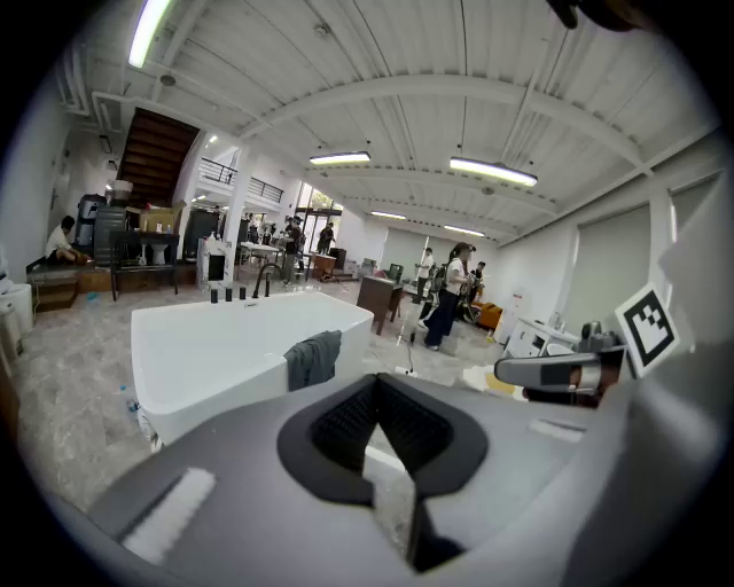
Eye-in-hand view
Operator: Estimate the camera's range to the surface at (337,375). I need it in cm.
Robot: ~107.9 centimeters.
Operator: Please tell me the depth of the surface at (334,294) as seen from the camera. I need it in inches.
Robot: ~148.0 inches.
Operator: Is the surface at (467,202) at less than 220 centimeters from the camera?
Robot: No.
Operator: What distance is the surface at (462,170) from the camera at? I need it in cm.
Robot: ~232.4 centimeters.
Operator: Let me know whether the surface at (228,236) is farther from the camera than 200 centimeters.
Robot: Yes.
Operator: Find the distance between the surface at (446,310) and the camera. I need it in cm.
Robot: ~220.8 centimeters.
